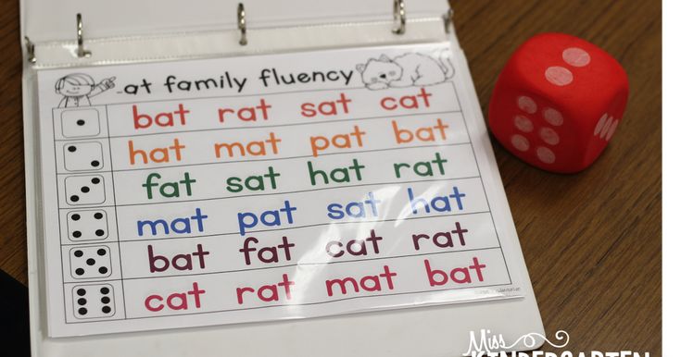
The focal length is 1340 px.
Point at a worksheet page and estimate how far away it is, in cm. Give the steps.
Position in the image: (268, 190)
Opposite edges: (42, 198), (498, 179)
Size in the image = √((498 − 42)² + (198 − 179)²) = 456 px
Actual size ≈ 27.8 cm
Distance = focal length × actual size ÷ size in the image = 1340 × 27.8 ÷ 456 = 81.7 cm
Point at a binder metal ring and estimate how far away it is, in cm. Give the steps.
Position in the image: (80, 38)
Opposite edges: (78, 13), (82, 56)
Size in the image = √((82 − 78)² + (56 − 13)²) = 43 px
Actual size ≈ 2.8 cm
Distance = focal length × actual size ÷ size in the image = 1340 × 2.8 ÷ 43 = 87.3 cm
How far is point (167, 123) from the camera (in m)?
0.841
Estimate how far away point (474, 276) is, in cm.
79.9
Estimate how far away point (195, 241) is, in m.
0.797
